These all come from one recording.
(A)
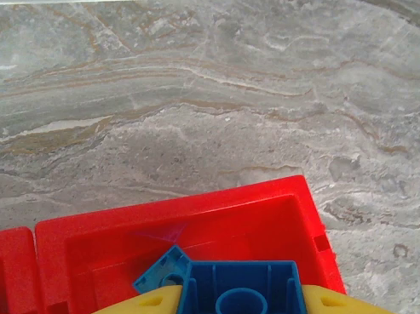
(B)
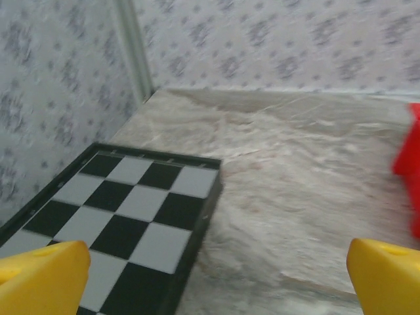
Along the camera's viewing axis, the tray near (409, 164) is 11.2 inches out.
